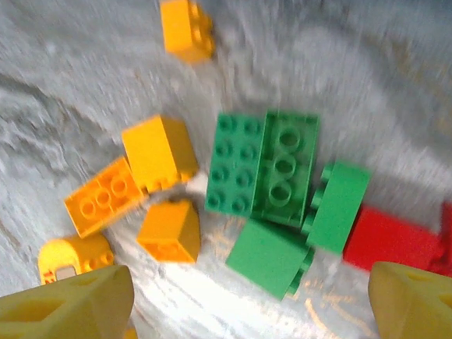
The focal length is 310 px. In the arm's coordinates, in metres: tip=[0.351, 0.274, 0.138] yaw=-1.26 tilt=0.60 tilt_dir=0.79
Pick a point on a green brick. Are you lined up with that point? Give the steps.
Green brick: at (239, 132)
Spot straight below the gripper: (295, 236)
Gap right in the image ≈ -0.032 m
Gap up in the image ≈ 0.063 m
Image right, in the arm's axes = (cos(yaw), sin(yaw)) = (cos(-1.26), sin(-1.26)) = (0.306, -0.952)
Image up, in the arm's axes = (-sin(yaw), cos(yaw)) = (0.952, 0.306)
Move = gap right × image right + gap up × image up = -0.032 × (0.306, -0.952) + 0.063 × (0.952, 0.306) = (0.050, 0.050) m
Goal = tip + move = (0.351, 0.274) + (0.050, 0.050) = (0.401, 0.324) m
Distance to move = √(0.050² + 0.050²) = 0.071 m
Lined up (within 0.02 m)? 0.071 ≥ 0.02, so no
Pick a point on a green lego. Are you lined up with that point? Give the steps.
Green lego: at (270, 255)
Spot straight below the gripper: (295, 236)
Gap right in the image ≈ -0.013 m
Gap up in the image ≈ -0.009 m
Image right, in the arm's axes = (cos(yaw), sin(yaw)) = (cos(-1.26), sin(-1.26)) = (0.306, -0.952)
Image up, in the arm's axes = (-sin(yaw), cos(yaw)) = (0.952, 0.306)
Move = gap right × image right + gap up × image up = -0.013 × (0.306, -0.952) + (-0.009) × (0.952, 0.306) = (-0.013, 0.010) m
Goal = tip + move = (0.351, 0.274) + (-0.013, 0.010) = (0.338, 0.284) m
Distance to move = √((-0.013)² + 0.010²) = 0.016 m
Lined up (within 0.02 m)? 0.016 < 0.02, so yes
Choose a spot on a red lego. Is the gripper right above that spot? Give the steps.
Red lego: at (381, 237)
Spot straight below the gripper: (295, 236)
Gap right in the image ≈ 0.045 m
Gap up in the image ≈ 0.001 m
Image right, in the arm's axes = (cos(yaw), sin(yaw)) = (cos(-1.26), sin(-1.26)) = (0.306, -0.952)
Image up, in the arm's axes = (-sin(yaw), cos(yaw)) = (0.952, 0.306)
Move = gap right × image right + gap up × image up = 0.045 × (0.306, -0.952) + 0.001 × (0.952, 0.306) = (0.015, -0.043) m
Goal = tip + move = (0.351, 0.274) + (0.015, -0.043) = (0.366, 0.231) m
Distance to move = √(0.015² + (-0.043)²) = 0.046 m
Lined up (within 0.02 m)? 0.046 ≥ 0.02, so no
